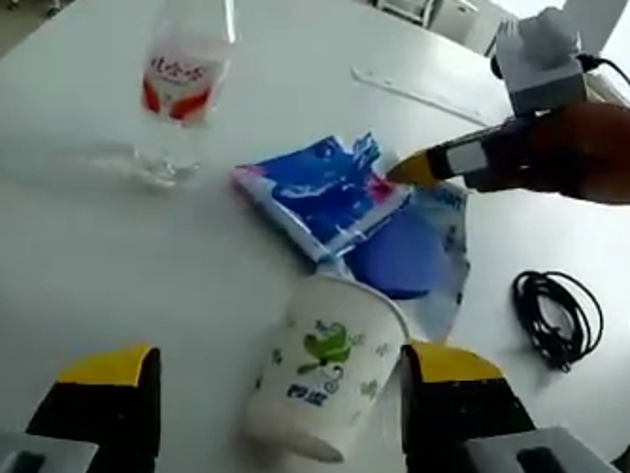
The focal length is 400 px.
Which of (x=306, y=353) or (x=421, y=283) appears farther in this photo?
(x=421, y=283)

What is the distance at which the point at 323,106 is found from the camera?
1.490 feet

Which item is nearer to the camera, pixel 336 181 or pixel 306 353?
pixel 306 353

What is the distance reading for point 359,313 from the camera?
19.1cm

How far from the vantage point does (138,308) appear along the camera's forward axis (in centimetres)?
21.0

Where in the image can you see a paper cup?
[319,366]

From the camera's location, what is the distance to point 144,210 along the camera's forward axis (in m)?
0.256

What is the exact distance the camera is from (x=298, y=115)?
0.418 metres

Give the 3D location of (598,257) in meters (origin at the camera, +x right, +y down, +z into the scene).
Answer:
(0.428, 0.049, 0.490)

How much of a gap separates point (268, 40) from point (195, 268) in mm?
428

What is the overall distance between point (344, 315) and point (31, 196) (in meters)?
0.216

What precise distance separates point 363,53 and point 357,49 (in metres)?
0.013

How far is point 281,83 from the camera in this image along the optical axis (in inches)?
18.04

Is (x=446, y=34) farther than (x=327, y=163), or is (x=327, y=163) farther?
(x=446, y=34)

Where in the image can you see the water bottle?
(185, 66)

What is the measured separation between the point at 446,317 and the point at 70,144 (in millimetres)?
317

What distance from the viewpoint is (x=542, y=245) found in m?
0.437

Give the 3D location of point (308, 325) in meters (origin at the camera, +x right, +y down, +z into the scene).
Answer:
(-0.003, 0.042, 0.186)

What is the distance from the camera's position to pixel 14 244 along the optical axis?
0.639 feet

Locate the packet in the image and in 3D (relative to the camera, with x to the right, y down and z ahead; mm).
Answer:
(327, 200), at (9, -27, 304)
